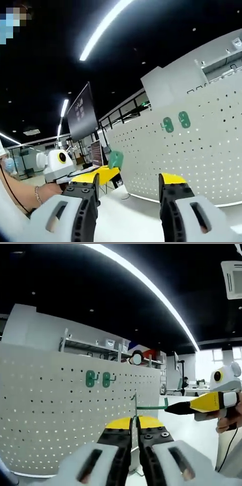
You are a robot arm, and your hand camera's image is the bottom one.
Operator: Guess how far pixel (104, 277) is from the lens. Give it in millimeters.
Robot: roughly 1496 millimeters
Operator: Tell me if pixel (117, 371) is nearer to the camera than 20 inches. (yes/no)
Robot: yes
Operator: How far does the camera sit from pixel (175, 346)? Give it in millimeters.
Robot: roughly 4624 millimeters
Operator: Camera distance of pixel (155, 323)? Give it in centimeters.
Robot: roughly 304.3 centimeters
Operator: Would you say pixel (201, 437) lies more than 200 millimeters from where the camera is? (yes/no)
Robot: yes
